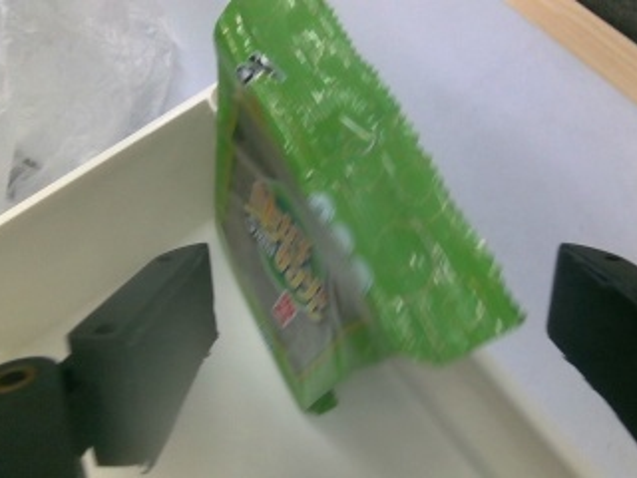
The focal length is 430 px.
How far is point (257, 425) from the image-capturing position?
0.685ft

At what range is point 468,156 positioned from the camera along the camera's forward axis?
9.74 inches

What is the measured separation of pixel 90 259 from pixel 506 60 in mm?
265

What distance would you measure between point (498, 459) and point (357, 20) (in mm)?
276

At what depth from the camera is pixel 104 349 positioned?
0.064 meters

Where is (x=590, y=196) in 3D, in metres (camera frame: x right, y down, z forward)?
(0.150, -0.024, 0.228)

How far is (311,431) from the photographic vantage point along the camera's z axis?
205 millimetres

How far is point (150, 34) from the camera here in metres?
0.310

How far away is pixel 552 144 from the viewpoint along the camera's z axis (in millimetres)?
243

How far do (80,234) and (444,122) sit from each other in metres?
0.203

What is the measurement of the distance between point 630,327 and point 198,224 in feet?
0.690

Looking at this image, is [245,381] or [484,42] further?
[484,42]

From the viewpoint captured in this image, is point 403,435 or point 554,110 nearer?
point 403,435

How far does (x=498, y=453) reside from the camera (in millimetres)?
192

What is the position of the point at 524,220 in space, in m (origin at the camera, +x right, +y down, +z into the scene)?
(0.112, -0.010, 0.229)

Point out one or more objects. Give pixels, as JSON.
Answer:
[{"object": "packet", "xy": [351, 200]}]

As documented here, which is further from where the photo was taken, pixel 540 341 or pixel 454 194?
pixel 454 194

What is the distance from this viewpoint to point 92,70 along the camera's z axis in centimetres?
30.1
